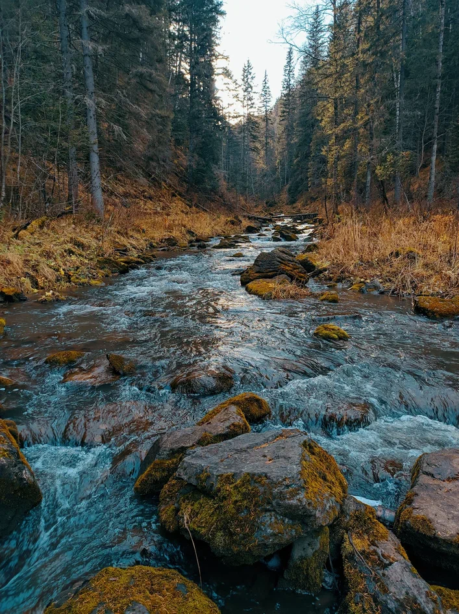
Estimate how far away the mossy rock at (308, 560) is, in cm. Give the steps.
Endpoints: (324, 526), (309, 592)
True span ~ 39.3 cm
Apparent span = sqrt((324 - 309)**2 + (592 - 526)**2) = 68 px
Focal length ~ 340 px
Depth = focal length * true span / apparent span = 340 * 39.3 / 68 = 196.5 cm
